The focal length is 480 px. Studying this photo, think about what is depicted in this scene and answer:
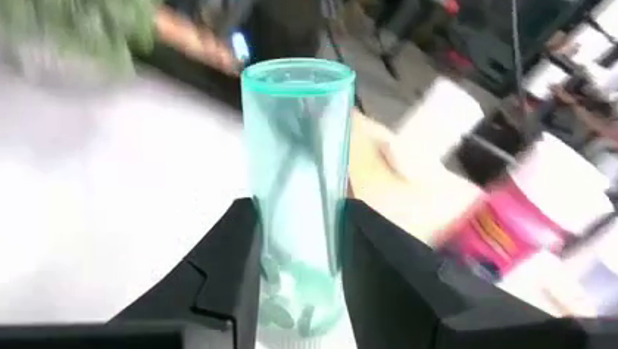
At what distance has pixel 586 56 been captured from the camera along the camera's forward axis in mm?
3895

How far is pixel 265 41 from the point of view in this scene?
0.525 meters

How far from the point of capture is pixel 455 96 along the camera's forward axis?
0.302 meters

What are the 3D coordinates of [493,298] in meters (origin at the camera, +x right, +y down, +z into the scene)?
(0.025, 0.017, 0.068)

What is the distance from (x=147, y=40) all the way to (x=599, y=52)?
4.304m

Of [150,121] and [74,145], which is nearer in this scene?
[74,145]

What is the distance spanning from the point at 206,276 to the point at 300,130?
31 millimetres

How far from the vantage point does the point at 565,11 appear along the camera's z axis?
448.4 cm

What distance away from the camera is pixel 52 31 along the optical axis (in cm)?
34.2

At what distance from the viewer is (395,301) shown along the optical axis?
3.08 inches

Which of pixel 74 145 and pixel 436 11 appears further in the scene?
pixel 436 11

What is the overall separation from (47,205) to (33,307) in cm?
8.1

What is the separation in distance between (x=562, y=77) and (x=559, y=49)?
269 mm

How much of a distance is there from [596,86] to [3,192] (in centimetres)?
407.9

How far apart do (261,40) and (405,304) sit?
49.1 centimetres

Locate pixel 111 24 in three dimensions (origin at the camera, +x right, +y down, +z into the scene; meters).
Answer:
(-0.159, -0.120, 0.361)

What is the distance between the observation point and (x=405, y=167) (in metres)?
0.314

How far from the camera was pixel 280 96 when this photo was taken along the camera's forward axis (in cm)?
8.4

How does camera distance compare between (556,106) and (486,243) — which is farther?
(556,106)

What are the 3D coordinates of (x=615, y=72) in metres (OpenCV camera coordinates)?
(2.241, -0.752, 3.642)

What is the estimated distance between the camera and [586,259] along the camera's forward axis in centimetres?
30.6

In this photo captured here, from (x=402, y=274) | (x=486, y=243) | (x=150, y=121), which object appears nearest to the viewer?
(x=402, y=274)

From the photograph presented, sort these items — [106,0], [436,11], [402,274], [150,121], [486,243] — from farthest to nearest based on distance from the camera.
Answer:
[436,11]
[150,121]
[106,0]
[486,243]
[402,274]
